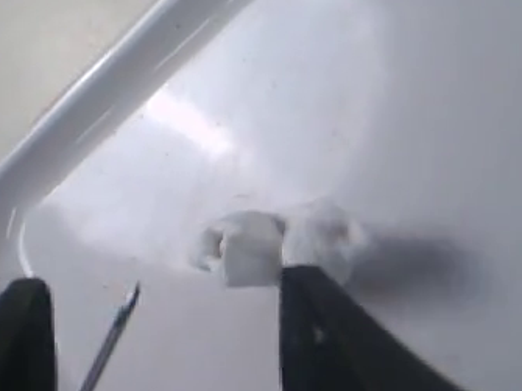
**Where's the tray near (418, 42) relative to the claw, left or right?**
Right.

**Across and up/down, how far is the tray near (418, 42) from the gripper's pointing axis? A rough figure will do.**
Right 2in and up 1in.

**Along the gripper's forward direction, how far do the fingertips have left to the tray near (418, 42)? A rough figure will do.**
Approximately 3in.

